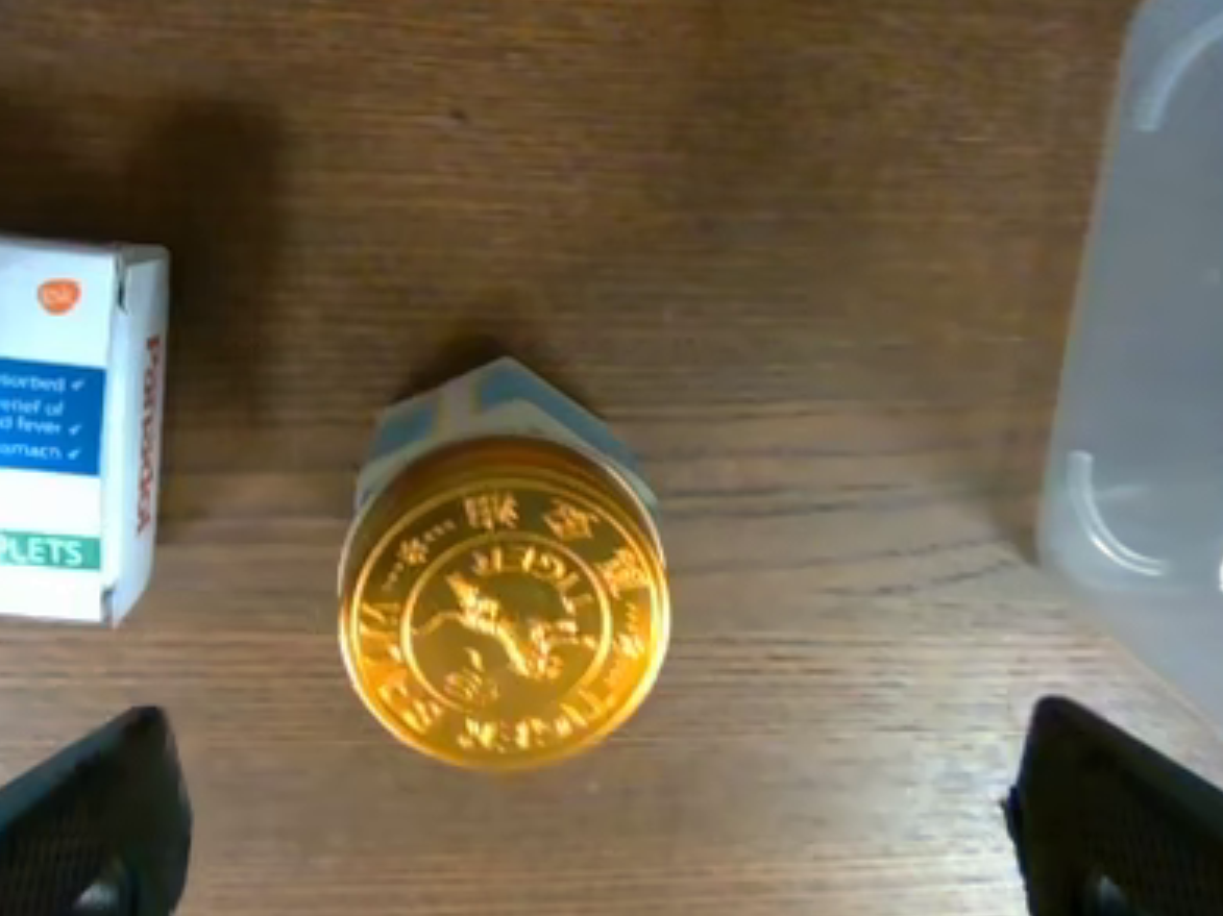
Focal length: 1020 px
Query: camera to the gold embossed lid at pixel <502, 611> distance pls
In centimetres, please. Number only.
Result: 11.6
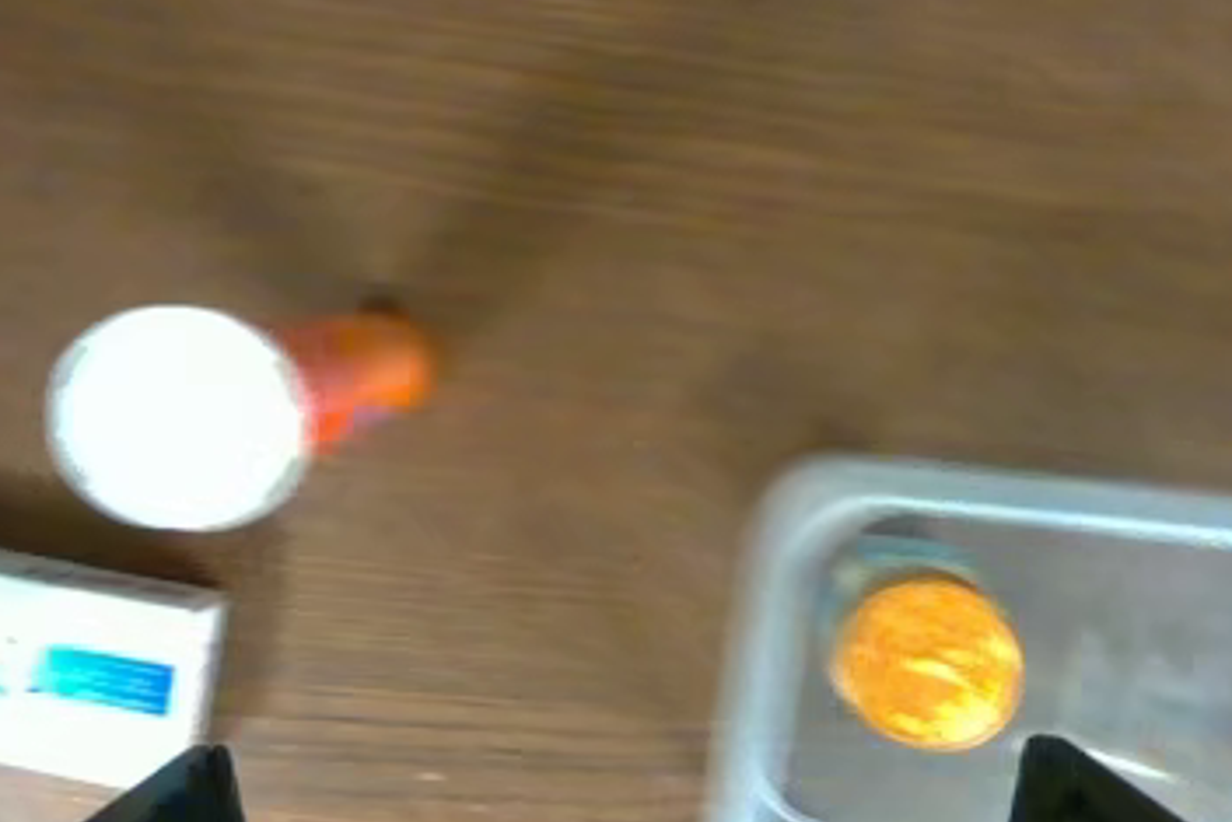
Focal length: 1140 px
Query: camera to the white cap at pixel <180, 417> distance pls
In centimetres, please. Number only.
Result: 17.4
